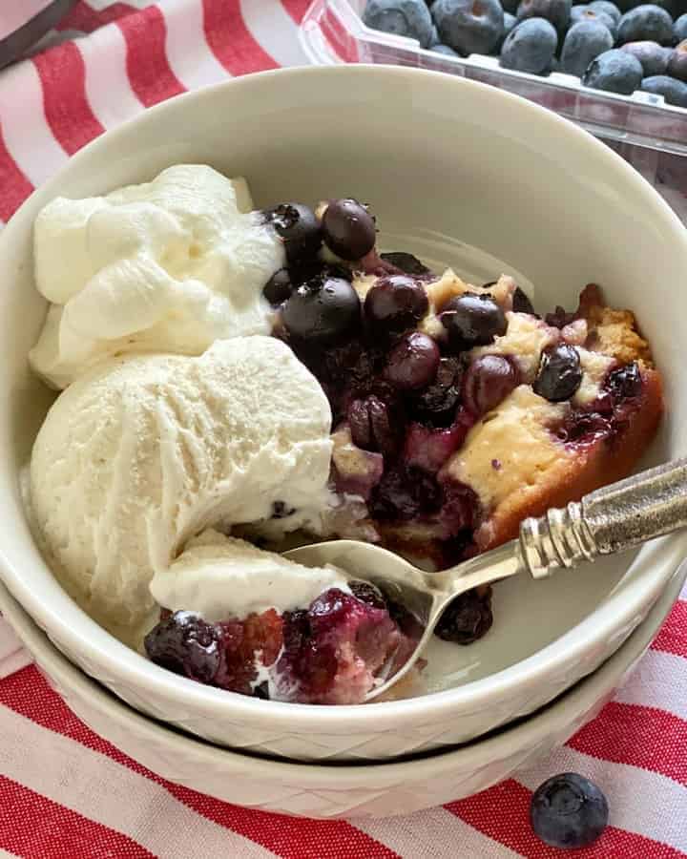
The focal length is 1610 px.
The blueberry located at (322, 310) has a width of 16 mm.
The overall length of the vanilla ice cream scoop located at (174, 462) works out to 62 mm.
